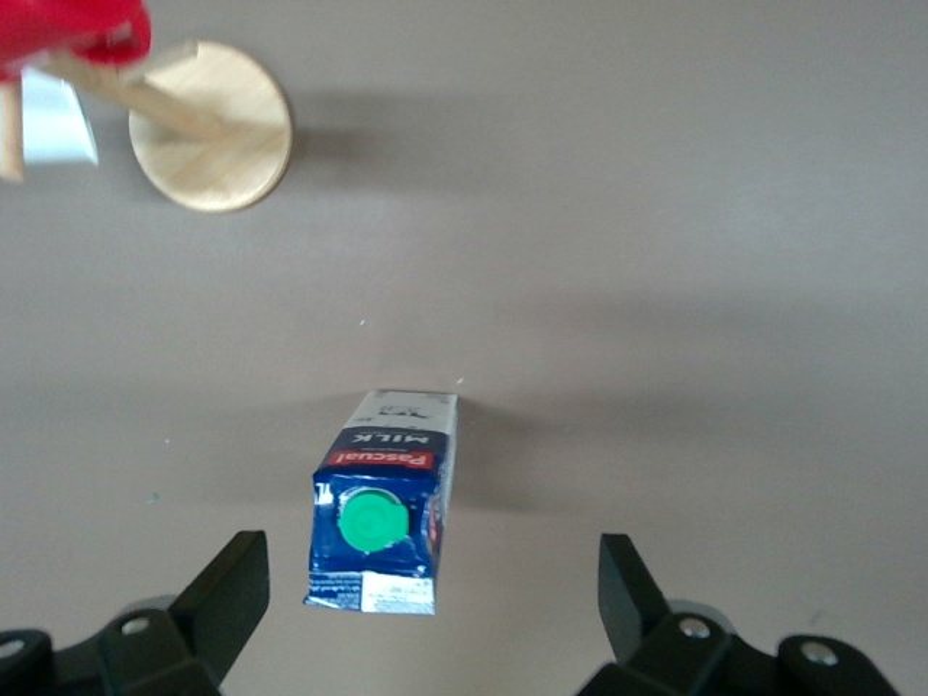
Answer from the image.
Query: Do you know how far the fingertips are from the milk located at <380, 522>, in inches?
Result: 5.4
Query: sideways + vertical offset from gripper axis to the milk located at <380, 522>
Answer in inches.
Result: 1.4 to the left, 1.5 down
